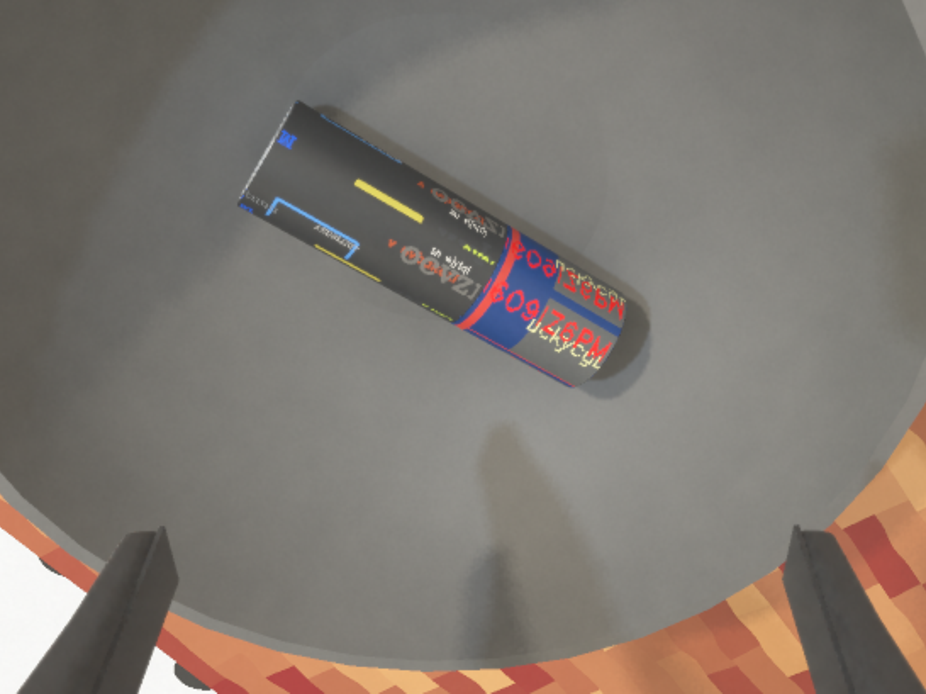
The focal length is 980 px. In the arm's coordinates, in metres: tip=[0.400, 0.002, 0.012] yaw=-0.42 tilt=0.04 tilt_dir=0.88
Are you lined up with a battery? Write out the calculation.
Battery: pixel (433, 246)
Spot straight below the gripper: (486, 285)
Gap right in the image: about -0.009 m
Gap up in the image: about 0.007 m
Image right, in the arm's axes = (cos(yaw), sin(yaw)) = (cos(-0.42), sin(-0.42)) = (0.913, -0.408)
Image up, in the arm's axes = (-sin(yaw), cos(yaw)) = (0.408, 0.913)
Move = gap right * image right + gap up * image up = -0.009 * (0.913, -0.408) + 0.007 * (0.408, 0.913) = (-0.005, 0.010) m
Target = tip + move = (0.400, 0.002) + (-0.005, 0.010) = (0.395, 0.012) m
Distance to move = sqrt((-0.005)^2 + 0.010^2) = 0.011 m
Lined up (within 0.02 m)? 0.011 < 0.02, so yes
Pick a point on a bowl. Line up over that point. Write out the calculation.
Bowl: pixel (511, 72)
Spot straight below the gripper: (486, 285)
Gap right in the image: about 0.005 m
Gap up in the image: about 0.031 m
Image right, in the arm's axes = (cos(yaw), sin(yaw)) = (cos(-0.42), sin(-0.42)) = (0.913, -0.408)
Image up, in the arm's axes = (-sin(yaw), cos(yaw)) = (0.408, 0.913)
Move = gap right * image right + gap up * image up = 0.005 * (0.913, -0.408) + 0.031 * (0.408, 0.913) = (0.017, 0.026) m
Target = tip + move = (0.400, 0.002) + (0.017, 0.026) = (0.417, 0.028) m
Distance to move = sqrt(0.017^2 + 0.026^2) = 0.031 m
Already lined up (within 0.02 m)? 0.031 >= 0.02, so no
